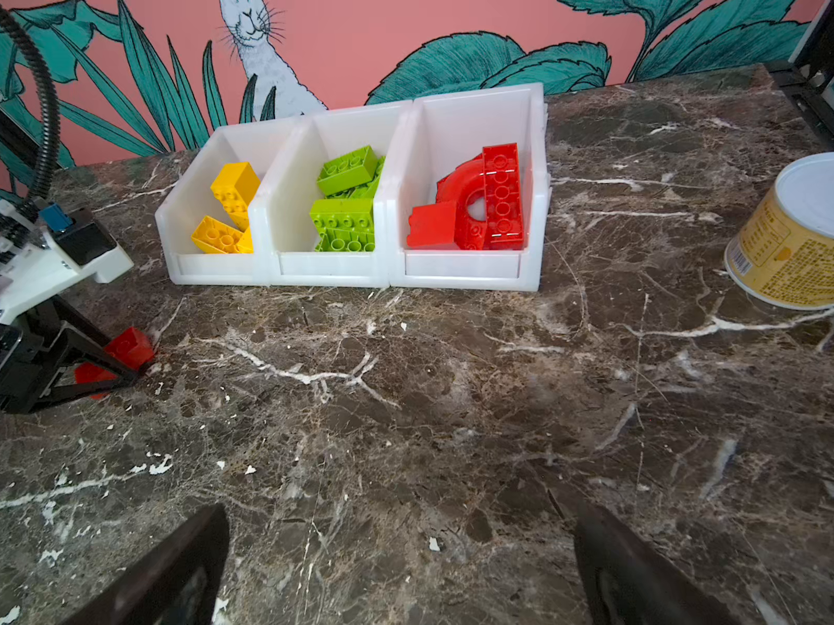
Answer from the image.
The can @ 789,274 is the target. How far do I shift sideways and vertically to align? Move 258 millimeters right and 10 millimeters up to align with the can @ 789,274.
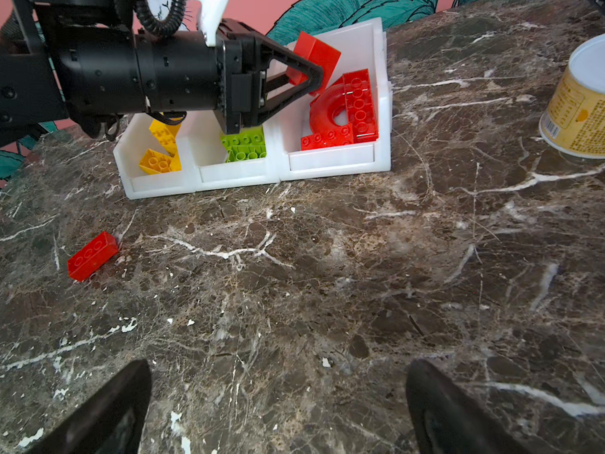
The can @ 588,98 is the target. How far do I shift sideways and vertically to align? Move 247 millimeters right and 68 millimeters up to align with the can @ 588,98.
